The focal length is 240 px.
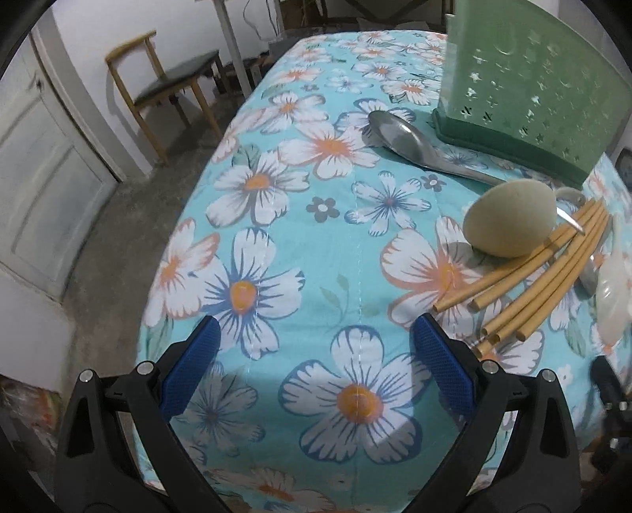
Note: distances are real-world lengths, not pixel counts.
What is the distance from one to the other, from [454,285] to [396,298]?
0.032 m

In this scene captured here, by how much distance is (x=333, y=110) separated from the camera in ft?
0.619

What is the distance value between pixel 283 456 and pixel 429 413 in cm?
6.8

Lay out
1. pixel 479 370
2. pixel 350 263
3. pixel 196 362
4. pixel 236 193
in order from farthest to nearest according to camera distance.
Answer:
pixel 236 193 > pixel 350 263 > pixel 196 362 > pixel 479 370

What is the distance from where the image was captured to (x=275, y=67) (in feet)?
0.897

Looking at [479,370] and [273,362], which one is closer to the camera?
[479,370]

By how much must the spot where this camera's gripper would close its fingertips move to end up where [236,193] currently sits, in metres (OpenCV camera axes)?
(-0.054, -0.073, 0.022)

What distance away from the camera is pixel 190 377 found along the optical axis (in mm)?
76

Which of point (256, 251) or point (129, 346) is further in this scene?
point (129, 346)

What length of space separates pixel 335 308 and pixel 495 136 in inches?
7.23

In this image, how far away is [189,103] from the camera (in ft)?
3.679

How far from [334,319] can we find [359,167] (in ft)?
0.328

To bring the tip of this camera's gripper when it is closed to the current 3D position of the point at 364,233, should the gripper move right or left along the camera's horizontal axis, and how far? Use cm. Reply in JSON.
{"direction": "right", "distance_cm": 2.6}

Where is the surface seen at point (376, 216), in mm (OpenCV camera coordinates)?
(34, -20, 134)

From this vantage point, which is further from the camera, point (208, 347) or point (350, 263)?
point (350, 263)

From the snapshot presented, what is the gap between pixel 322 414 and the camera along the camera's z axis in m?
0.088

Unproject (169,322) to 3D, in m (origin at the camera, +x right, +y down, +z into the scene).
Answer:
(-0.084, 0.041, 0.116)

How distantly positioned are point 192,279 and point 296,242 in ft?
0.211

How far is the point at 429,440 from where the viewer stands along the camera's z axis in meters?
0.074

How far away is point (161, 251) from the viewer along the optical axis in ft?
2.510

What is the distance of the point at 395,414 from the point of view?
0.084m

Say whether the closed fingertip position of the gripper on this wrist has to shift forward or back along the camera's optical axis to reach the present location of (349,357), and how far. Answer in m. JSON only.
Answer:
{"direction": "back", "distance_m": 0.031}

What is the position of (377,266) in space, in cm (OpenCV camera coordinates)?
(3.0, 0.8, 11.9)

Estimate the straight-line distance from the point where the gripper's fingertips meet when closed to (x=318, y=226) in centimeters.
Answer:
4.9

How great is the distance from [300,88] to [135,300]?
2.846ft

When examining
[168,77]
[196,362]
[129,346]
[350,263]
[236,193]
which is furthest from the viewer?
[168,77]

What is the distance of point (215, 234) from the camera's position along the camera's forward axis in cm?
13.9
